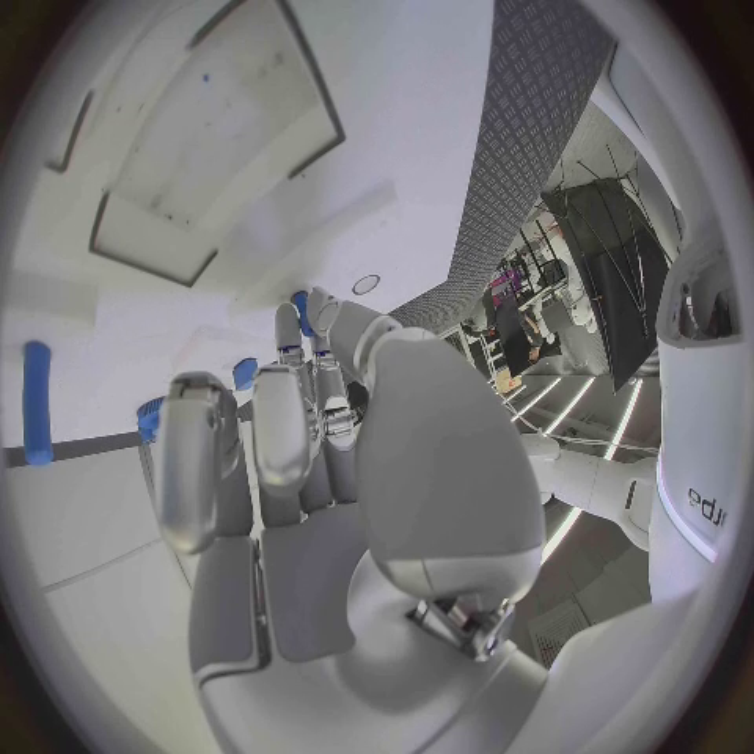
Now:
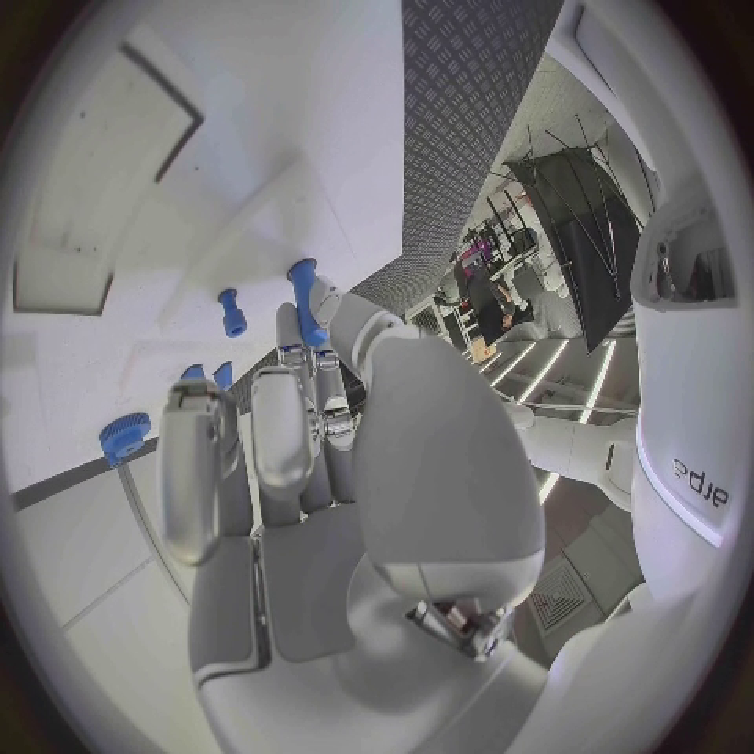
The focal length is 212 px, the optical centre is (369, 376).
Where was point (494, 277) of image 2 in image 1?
[522, 307]
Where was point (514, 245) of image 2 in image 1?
[544, 276]
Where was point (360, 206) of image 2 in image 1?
[423, 235]
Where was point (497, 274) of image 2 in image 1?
[525, 304]
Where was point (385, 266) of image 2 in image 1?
[427, 291]
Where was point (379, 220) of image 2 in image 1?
[434, 249]
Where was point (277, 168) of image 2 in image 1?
[368, 193]
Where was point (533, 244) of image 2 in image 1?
[563, 276]
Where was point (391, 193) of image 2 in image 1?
[449, 226]
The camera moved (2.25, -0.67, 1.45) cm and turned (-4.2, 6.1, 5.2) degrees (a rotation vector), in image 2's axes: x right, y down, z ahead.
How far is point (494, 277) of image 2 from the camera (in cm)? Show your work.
Match in image 1: (522, 307)
Lens distortion: too large to triangulate
Estimated depth ≈ 234.6 cm
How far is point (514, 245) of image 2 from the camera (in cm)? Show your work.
Match in image 1: (544, 276)
Lens distortion: too large to triangulate
Estimated depth ≈ 205.9 cm
